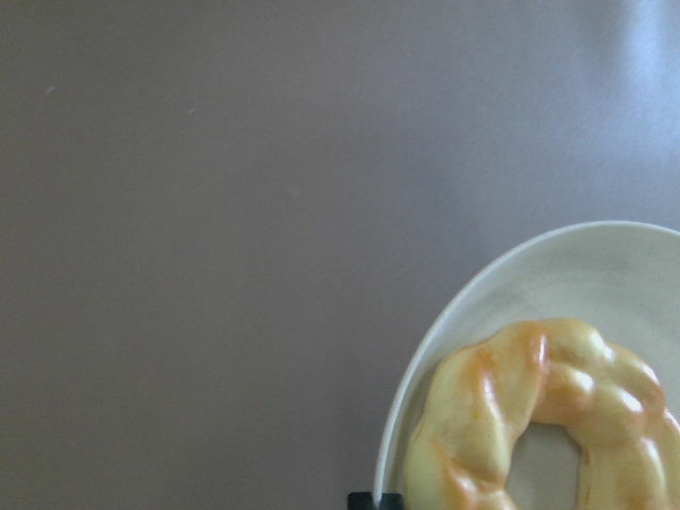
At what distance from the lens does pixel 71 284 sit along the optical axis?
0.627ft

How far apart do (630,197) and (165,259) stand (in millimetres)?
290

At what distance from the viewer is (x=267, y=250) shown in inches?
8.77

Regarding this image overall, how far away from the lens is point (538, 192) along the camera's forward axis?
29.0 centimetres

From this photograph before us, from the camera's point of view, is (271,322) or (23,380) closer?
(23,380)

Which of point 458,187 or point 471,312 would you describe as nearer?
point 471,312

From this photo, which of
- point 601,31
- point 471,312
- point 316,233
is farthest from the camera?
point 601,31

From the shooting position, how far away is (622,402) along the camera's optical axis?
16.4cm

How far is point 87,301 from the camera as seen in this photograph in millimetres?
193

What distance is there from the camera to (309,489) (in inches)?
8.87

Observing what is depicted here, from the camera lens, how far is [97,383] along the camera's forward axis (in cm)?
19.3

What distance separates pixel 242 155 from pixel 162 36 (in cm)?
5.9

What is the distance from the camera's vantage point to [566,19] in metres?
0.31

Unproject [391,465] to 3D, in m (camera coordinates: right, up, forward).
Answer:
(0.017, -0.068, 0.160)

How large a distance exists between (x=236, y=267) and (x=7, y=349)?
9.0cm

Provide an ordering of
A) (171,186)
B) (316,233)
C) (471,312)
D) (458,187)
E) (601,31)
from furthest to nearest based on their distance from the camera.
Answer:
(601,31)
(458,187)
(316,233)
(171,186)
(471,312)

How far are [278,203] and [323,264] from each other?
0.04 metres

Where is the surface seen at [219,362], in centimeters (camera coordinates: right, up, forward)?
(-5.2, -4.5, 21.2)

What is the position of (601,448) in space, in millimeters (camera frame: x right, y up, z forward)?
(90, -66, 171)

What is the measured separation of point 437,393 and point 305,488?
10.3 centimetres

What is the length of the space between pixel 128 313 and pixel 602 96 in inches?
12.08

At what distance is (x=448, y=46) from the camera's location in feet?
0.88

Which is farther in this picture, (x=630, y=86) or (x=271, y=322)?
(x=630, y=86)
